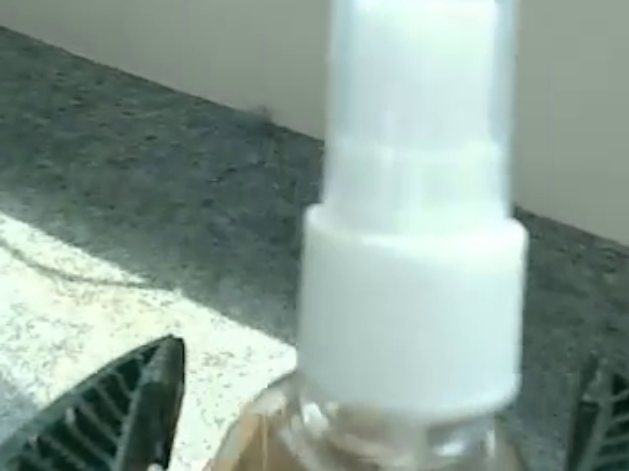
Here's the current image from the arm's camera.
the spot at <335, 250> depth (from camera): 0.098 m
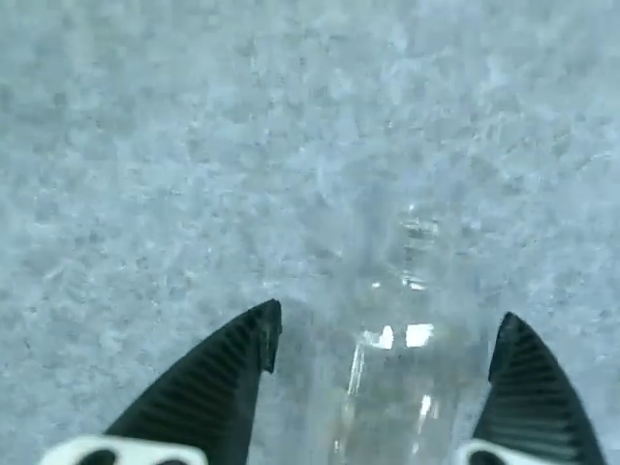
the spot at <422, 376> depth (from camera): 0.139 m
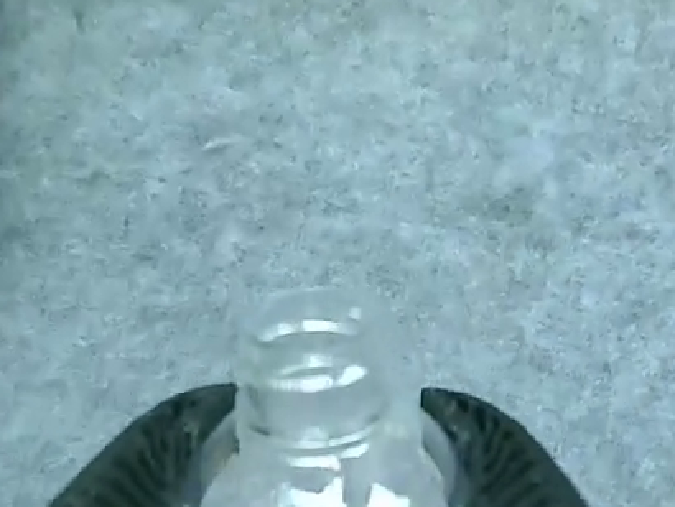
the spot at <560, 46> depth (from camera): 0.206 m
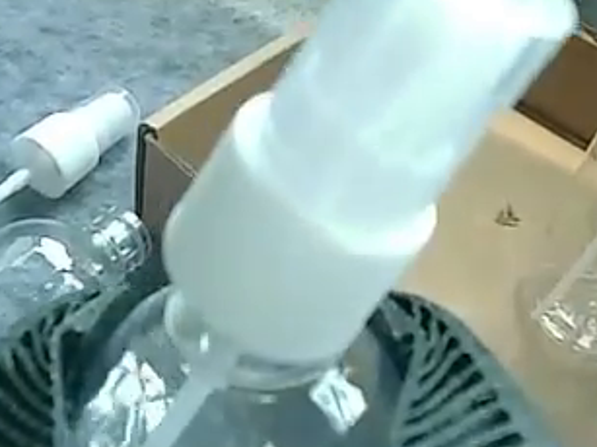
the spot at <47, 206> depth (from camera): 0.273 m
